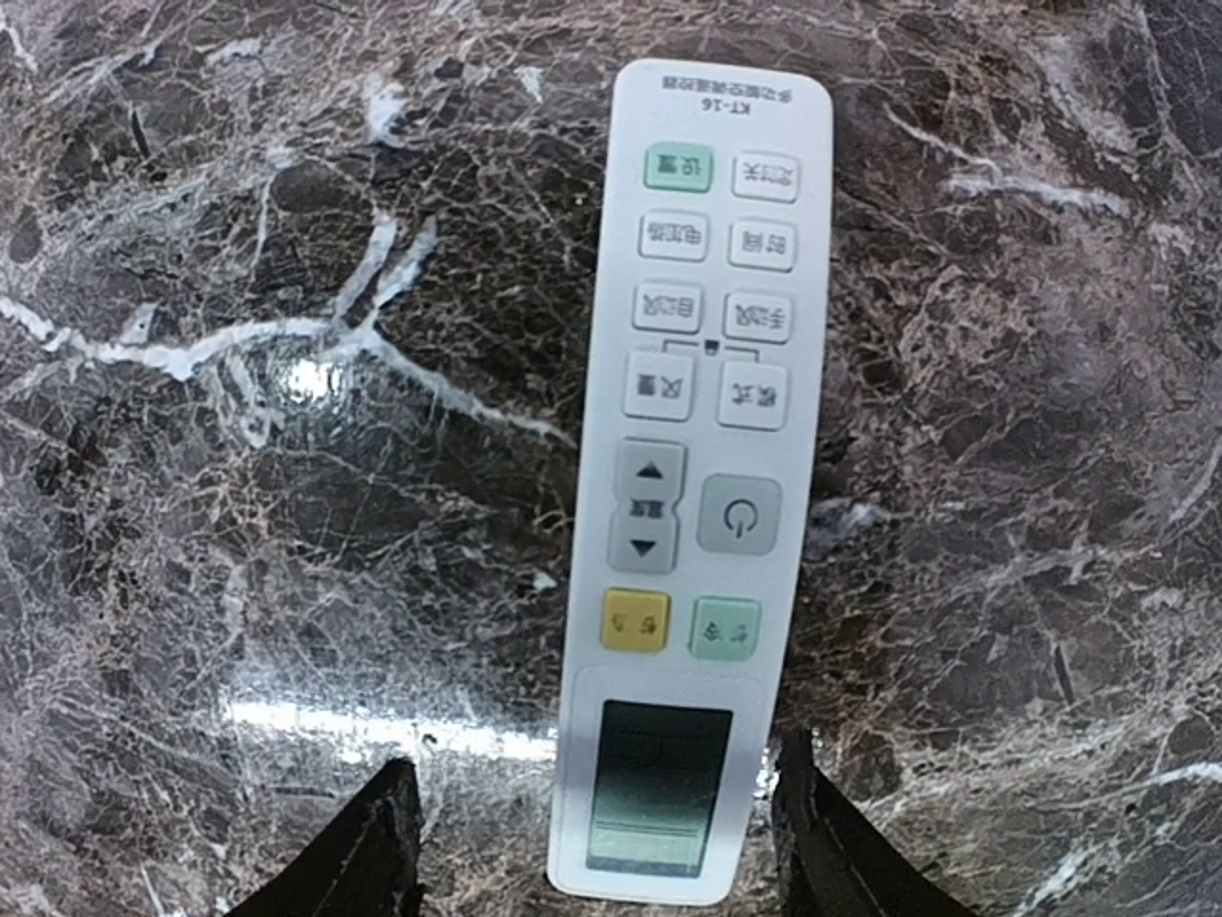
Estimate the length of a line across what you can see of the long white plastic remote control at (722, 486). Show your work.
Actual size ≈ 3.4 cm
Endpoints: (580, 474), (807, 494)
Apparent size = √((807 - 580)² + (494 - 474)²) = 228 px
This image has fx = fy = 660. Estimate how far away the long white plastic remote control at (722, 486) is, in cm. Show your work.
Depth = focal length · actual size / apparent size = 660 · 3.4 / 228 = 9.8 cm
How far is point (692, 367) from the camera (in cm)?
9.4
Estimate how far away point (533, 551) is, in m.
0.12
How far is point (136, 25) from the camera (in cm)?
11.8
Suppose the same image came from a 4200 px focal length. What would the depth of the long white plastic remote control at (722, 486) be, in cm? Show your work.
Depth = focal length · actual size / apparent size = 4200 · 3.4 / 228 = 62.6 cm
